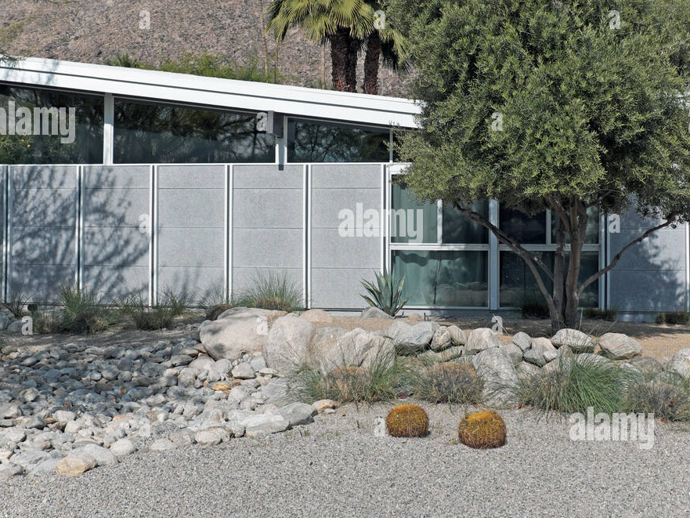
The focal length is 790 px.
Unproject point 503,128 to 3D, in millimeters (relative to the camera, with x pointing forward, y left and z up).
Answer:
(8489, -1714, 1415)

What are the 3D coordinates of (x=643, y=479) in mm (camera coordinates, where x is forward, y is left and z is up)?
(5369, -2061, -1520)

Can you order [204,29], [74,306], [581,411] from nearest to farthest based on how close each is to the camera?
[581,411]
[74,306]
[204,29]

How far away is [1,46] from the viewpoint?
37.6 ft

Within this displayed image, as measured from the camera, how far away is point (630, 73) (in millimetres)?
8097

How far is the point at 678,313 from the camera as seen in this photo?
12332 millimetres

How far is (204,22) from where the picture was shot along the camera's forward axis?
175 ft

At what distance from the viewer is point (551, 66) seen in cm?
835

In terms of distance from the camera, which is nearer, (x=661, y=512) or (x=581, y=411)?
(x=661, y=512)

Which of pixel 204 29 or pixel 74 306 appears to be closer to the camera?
pixel 74 306

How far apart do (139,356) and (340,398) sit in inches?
136

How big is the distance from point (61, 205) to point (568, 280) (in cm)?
887

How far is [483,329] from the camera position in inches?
353

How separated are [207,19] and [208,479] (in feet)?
170

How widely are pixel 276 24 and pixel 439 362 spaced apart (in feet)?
42.5

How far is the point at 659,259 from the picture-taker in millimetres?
12617

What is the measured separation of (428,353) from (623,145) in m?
3.17

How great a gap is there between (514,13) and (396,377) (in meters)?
4.26

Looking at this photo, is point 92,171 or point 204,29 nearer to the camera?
point 92,171

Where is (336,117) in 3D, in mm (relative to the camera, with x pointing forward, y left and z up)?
(13206, 138, 2350)

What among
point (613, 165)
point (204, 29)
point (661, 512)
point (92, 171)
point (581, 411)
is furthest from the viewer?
point (204, 29)

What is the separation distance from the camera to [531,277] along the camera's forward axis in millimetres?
12842

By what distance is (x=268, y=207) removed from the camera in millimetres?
13599
